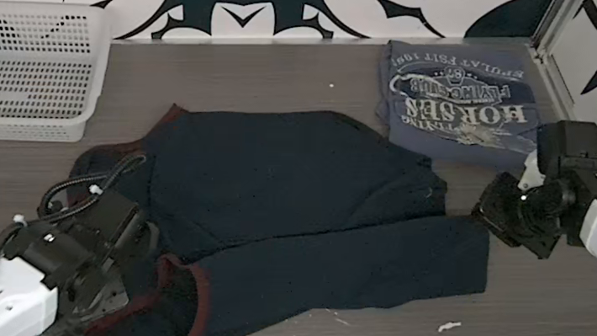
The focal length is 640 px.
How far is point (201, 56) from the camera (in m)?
1.264
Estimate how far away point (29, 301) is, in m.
0.532
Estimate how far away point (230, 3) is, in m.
1.223
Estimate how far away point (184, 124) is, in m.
1.074
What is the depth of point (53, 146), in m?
1.077
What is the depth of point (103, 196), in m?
0.678
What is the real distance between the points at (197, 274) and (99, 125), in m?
0.359
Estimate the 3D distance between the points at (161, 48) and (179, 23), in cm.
6.4
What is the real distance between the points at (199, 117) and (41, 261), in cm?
52.6
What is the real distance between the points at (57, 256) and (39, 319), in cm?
5.6
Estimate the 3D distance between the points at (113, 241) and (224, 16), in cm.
67.3
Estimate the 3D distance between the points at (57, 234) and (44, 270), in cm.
3.8
